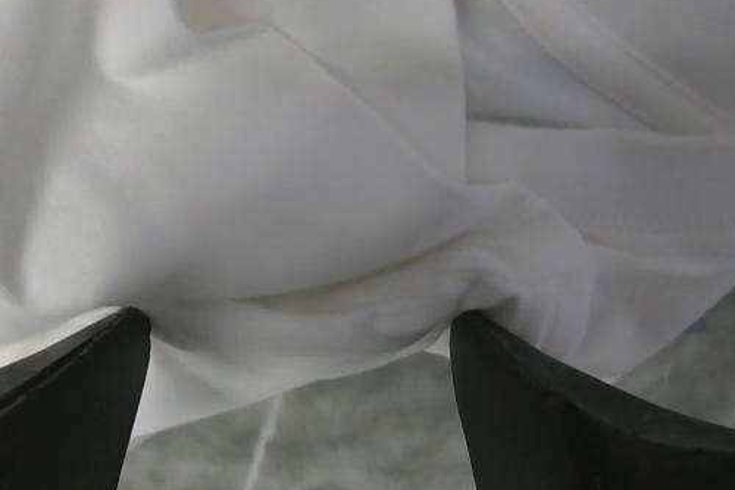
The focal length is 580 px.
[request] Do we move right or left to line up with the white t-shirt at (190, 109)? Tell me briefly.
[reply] Left, that's it.
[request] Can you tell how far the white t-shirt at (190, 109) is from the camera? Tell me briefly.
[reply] Approximately 12.4 centimetres.
